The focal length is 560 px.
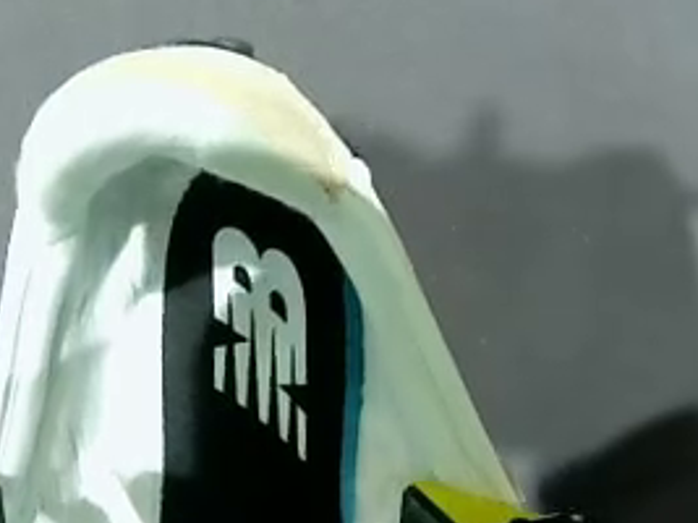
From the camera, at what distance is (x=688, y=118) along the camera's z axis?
0.695 ft

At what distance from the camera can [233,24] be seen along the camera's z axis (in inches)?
7.32

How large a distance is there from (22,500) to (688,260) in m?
0.251

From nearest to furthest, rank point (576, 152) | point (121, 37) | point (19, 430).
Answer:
1. point (19, 430)
2. point (121, 37)
3. point (576, 152)

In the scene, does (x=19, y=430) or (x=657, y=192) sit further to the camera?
(x=657, y=192)

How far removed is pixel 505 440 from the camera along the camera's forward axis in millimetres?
193

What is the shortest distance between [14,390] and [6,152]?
11.5 cm

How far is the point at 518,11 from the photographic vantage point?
20.2cm

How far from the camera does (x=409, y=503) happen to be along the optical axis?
100 millimetres

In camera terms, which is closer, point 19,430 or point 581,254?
point 19,430

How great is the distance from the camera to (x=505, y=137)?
0.198m

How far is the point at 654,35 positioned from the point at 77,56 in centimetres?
24.6

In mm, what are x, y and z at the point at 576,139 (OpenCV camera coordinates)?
(91, -47, 202)

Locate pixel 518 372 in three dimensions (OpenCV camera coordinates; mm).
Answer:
(64, 39, 195)

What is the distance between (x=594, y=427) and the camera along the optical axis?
0.651ft

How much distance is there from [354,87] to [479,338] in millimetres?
98

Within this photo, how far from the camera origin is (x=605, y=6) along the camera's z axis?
20.8 cm

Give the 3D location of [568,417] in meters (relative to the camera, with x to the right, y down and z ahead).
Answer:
(0.087, 0.057, 0.197)

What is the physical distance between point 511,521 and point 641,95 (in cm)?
19.7

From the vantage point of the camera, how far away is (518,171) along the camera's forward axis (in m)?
0.198

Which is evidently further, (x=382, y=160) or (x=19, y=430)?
(x=382, y=160)

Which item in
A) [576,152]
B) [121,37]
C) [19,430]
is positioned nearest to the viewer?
[19,430]

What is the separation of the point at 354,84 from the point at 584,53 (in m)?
0.101
